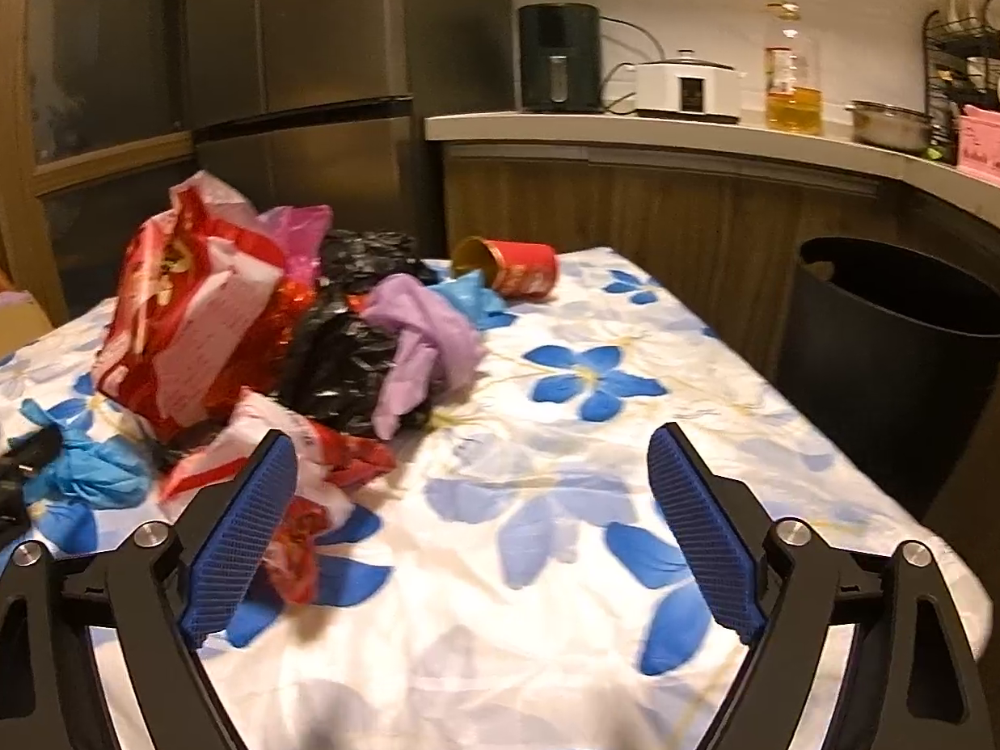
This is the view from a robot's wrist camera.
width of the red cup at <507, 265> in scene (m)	0.049
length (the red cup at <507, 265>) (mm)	103
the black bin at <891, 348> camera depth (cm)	23.0
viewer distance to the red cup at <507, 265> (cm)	41.4
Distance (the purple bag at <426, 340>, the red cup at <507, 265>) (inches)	6.0
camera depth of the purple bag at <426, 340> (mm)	283
